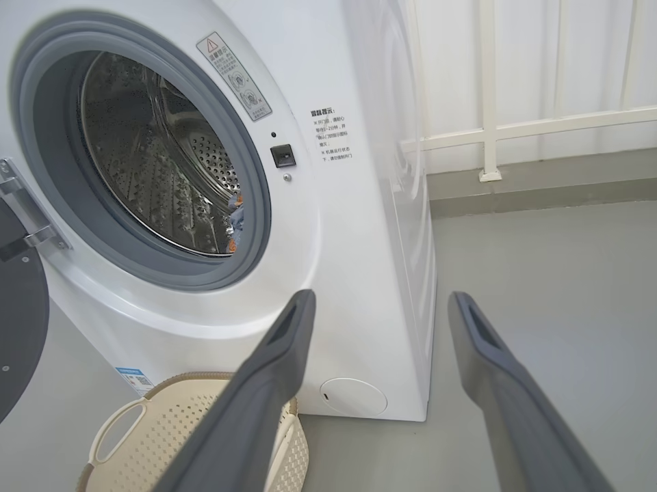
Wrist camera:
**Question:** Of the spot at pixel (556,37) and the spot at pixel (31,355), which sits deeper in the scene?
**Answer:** the spot at pixel (556,37)

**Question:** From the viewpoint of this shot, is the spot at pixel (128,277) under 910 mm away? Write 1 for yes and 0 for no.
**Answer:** 1

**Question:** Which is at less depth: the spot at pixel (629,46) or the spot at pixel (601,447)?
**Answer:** the spot at pixel (601,447)

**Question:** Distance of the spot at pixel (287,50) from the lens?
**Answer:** 274 mm

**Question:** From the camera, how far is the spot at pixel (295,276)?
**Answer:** 426 mm

